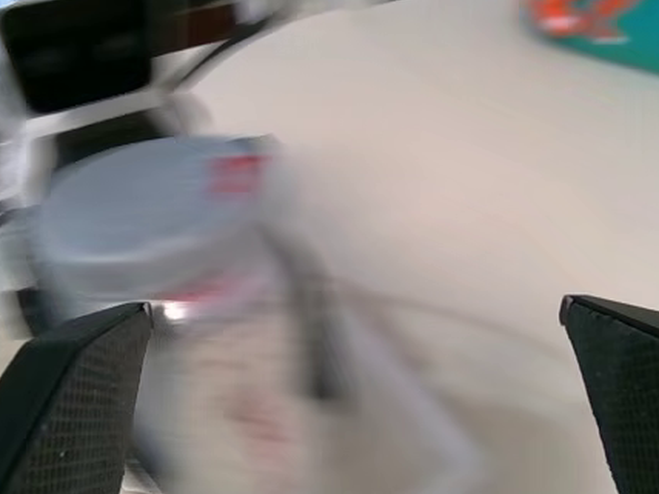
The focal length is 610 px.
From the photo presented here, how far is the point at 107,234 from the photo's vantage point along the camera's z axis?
0.108 metres

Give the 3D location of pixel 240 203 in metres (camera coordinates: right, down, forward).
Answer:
(-0.016, -0.008, 0.110)

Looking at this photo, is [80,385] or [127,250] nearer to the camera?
[80,385]

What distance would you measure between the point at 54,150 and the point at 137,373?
90 millimetres

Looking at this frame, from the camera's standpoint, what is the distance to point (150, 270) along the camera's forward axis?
0.103m

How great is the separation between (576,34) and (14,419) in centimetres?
59.3

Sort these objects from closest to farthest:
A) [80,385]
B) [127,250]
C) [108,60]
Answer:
1. [80,385]
2. [127,250]
3. [108,60]

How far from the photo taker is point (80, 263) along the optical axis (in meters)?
0.106

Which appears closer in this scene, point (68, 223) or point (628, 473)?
point (628, 473)

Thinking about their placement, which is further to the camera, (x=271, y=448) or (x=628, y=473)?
(x=271, y=448)

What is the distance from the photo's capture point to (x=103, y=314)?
0.090 meters

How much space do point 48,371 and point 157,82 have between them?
0.110 m

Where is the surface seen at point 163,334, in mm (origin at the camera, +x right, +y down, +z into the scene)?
(-29, 15, 106)

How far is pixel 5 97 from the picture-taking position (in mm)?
148

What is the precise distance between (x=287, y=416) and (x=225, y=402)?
0.66 inches

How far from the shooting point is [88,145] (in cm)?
16.1

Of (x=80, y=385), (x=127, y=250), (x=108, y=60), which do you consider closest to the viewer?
(x=80, y=385)

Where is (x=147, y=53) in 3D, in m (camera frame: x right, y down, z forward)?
(-0.045, -0.048, 0.152)

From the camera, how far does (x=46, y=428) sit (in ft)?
0.207

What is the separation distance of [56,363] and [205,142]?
6.4 centimetres

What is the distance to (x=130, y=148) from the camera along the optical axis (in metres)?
0.127

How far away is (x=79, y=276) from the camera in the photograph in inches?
4.22
